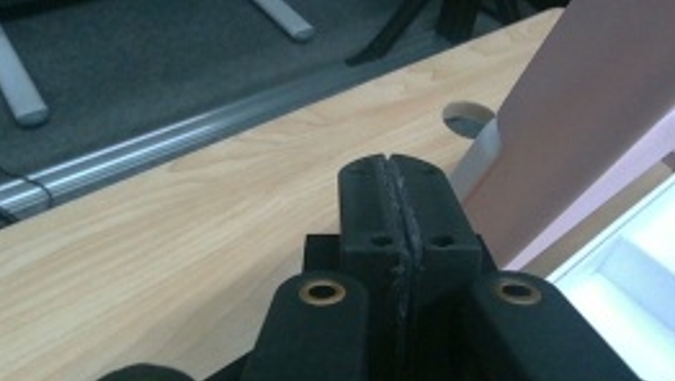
Of pixel <516, 9> and pixel <9, 271>, the one farther from the camera is pixel <516, 9>.
The Euclidean distance from pixel <256, 317> to pixel <516, 9> measures 145 centimetres.
In the real scene, pixel <483, 106> and pixel <9, 271> are separated by 38 centimetres, point to point.
